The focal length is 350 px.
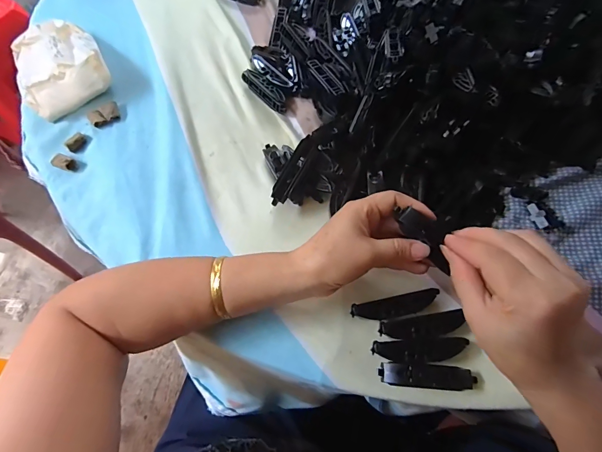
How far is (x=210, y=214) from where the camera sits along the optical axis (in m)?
0.373

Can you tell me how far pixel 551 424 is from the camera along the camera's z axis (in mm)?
237

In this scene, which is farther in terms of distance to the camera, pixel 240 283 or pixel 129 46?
pixel 129 46

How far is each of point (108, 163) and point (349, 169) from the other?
0.940 feet

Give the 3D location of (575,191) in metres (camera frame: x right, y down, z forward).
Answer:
(0.289, -0.036, 0.367)

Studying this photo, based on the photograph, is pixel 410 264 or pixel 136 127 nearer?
pixel 410 264

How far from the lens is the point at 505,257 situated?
223 mm

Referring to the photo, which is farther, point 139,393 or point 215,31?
point 139,393

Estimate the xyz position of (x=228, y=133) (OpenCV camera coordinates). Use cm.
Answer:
(-8.8, -11.2, 42.4)

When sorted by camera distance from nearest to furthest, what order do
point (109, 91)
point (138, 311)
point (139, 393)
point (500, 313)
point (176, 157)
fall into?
point (500, 313), point (138, 311), point (176, 157), point (109, 91), point (139, 393)

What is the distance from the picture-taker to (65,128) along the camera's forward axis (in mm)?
443

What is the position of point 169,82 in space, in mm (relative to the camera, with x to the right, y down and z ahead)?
(-174, -190, 461)

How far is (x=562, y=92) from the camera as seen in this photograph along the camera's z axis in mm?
356

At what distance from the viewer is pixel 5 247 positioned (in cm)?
137.8

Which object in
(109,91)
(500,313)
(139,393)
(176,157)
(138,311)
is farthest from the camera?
(139,393)

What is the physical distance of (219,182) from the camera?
0.392 meters

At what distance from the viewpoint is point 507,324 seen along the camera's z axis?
219 mm

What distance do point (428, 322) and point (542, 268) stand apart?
0.382 ft

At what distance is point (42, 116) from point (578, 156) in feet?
2.076

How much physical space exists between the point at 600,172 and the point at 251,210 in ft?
1.236

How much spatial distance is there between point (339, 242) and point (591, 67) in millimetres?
333

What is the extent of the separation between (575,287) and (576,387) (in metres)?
0.075

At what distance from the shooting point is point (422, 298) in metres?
0.316
